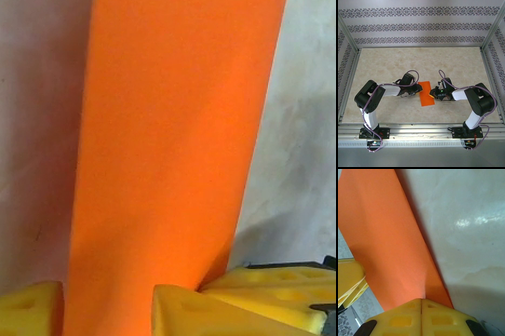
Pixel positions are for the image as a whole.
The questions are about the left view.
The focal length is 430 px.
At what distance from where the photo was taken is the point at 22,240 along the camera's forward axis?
8.7 cm

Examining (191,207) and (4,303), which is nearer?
(4,303)

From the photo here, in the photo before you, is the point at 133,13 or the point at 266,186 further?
the point at 266,186

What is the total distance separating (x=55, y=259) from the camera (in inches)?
3.81

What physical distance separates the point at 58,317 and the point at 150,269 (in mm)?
44

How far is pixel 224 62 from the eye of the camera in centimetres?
12.4

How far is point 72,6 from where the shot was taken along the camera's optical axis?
81 millimetres

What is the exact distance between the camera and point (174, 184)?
0.12 meters

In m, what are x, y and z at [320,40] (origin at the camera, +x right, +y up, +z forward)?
(0.063, 0.054, 0.187)

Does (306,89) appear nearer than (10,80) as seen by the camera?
No

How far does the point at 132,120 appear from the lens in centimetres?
10.2

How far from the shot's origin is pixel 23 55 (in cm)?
7.5

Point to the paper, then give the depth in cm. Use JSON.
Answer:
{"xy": [177, 125], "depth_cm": 11.6}

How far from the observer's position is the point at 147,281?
127 millimetres

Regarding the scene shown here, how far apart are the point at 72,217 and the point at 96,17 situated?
45 millimetres

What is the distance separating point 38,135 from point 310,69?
0.456ft

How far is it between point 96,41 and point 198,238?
80mm

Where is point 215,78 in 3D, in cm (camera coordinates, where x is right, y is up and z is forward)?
(1.3, 2.6, 12.3)
